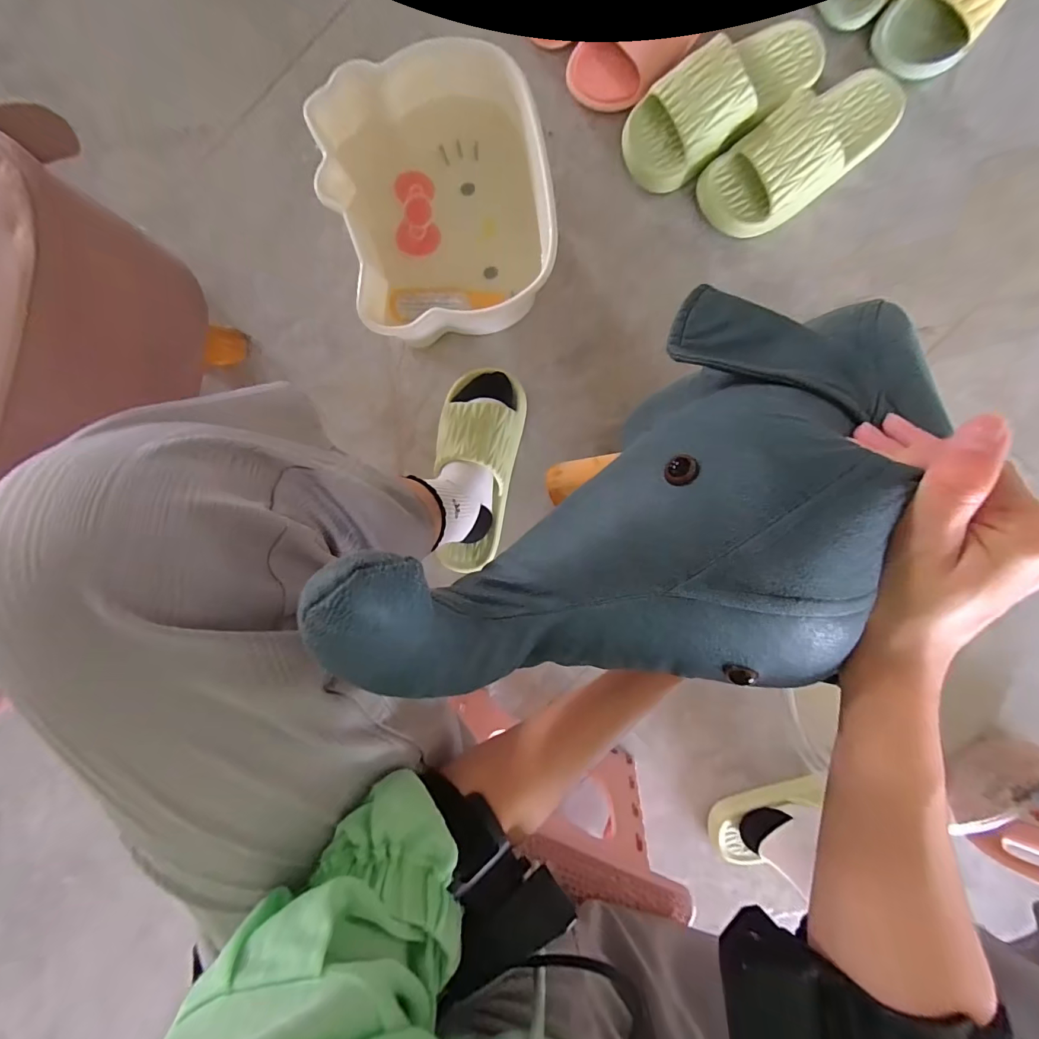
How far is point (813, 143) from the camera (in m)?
0.467
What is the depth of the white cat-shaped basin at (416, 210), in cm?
49.8
